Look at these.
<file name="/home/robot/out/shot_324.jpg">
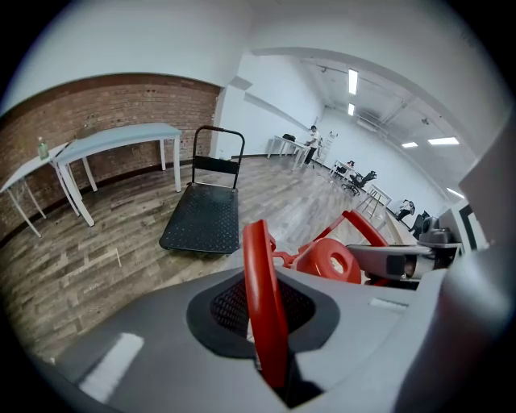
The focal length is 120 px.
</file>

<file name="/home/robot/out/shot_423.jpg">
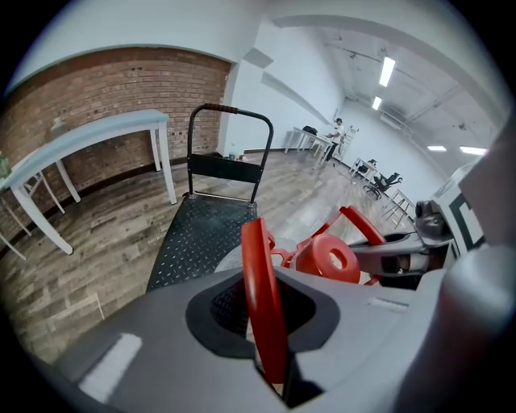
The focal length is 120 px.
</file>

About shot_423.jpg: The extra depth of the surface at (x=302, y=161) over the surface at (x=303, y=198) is 1.30 metres.
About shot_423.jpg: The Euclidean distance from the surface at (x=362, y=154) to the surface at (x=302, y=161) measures 4.06 metres.
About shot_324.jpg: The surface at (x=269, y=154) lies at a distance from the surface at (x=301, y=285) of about 3.90 metres.
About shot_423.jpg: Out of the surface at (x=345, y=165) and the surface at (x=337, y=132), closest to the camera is the surface at (x=337, y=132).
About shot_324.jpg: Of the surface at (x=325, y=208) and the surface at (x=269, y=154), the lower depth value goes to the surface at (x=325, y=208).
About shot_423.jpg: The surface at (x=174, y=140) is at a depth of 1.21 metres.
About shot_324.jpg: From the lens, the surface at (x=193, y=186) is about 1.26 metres away.
